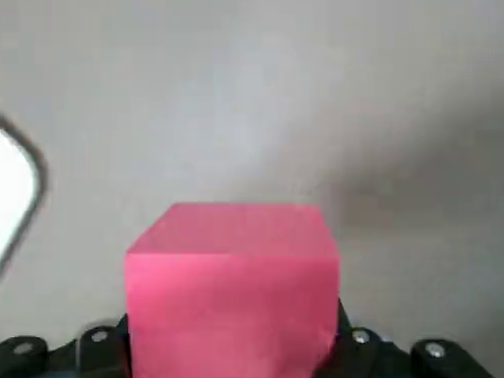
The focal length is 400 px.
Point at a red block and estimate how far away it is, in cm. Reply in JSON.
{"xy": [232, 283], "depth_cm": 10.9}
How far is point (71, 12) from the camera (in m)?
0.301
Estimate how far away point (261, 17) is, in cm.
26.3
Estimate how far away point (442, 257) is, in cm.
25.9
